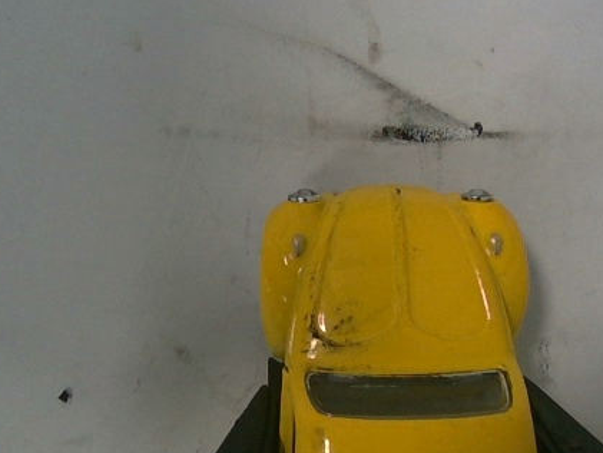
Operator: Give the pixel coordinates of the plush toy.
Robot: I can't answer that: there isn't a plush toy in the photo.
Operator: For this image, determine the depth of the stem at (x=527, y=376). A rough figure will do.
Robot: I don't see a stem.
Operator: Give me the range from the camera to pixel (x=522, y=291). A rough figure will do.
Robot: 10 cm
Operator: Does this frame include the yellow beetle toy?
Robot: Yes
